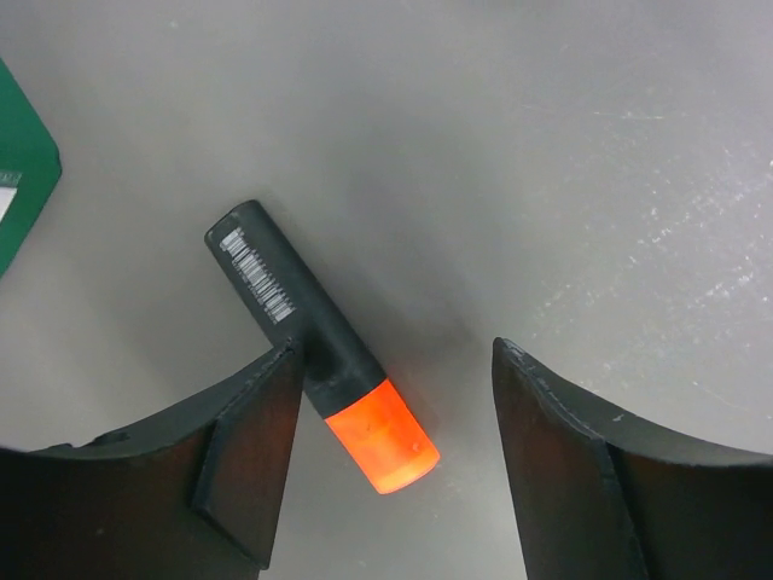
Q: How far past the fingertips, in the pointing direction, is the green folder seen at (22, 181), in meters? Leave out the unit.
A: 0.045
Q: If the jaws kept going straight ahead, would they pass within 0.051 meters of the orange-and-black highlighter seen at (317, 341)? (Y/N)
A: Y
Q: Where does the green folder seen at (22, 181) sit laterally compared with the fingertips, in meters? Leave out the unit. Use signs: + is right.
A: -0.124
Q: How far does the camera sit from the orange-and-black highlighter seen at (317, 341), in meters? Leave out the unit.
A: 0.150
